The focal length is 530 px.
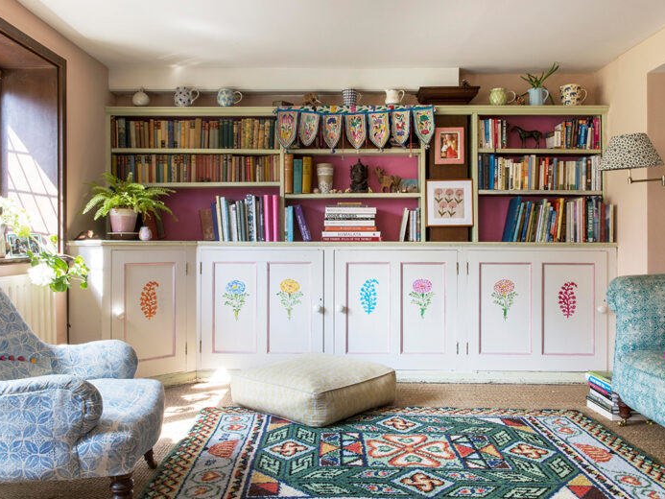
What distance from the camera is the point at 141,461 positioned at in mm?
2238

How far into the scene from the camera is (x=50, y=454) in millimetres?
1610

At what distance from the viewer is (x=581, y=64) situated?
384cm

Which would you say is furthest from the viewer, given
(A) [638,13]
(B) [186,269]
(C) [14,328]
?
(B) [186,269]

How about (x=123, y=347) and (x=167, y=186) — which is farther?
(x=167, y=186)

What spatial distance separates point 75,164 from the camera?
3368 millimetres

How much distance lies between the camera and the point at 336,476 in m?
2.10

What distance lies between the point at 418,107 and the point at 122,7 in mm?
2014

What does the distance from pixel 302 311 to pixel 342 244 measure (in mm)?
536

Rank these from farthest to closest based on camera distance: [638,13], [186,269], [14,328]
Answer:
[186,269], [638,13], [14,328]

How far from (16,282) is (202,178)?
1495 mm

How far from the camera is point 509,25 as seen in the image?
10.2ft

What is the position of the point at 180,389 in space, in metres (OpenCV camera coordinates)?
(-0.99, 0.91, 3.41)

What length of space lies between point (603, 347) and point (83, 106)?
387 centimetres

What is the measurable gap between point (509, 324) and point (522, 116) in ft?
5.19

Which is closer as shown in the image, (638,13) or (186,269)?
(638,13)

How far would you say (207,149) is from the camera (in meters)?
3.81

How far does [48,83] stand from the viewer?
10.3ft

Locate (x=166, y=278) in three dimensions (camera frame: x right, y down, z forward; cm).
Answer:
(-110, 19, 348)

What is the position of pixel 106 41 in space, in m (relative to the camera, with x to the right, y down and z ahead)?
(-1.43, -1.32, 3.33)

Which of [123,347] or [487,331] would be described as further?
[487,331]

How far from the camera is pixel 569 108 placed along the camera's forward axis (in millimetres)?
3770

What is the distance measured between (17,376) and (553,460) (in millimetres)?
2194
